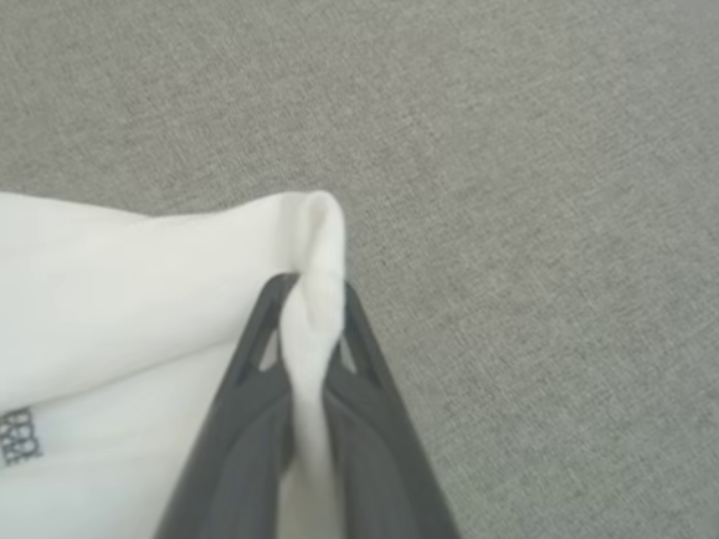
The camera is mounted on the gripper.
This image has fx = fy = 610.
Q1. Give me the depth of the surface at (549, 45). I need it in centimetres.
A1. about 21.7 centimetres

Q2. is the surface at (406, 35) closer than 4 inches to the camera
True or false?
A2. false

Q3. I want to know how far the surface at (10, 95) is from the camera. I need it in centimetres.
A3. about 18.5 centimetres

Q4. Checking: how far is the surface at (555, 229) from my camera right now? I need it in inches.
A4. about 7.2 inches

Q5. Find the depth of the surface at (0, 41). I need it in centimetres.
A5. about 19.3 centimetres

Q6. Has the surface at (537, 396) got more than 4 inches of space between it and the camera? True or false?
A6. true

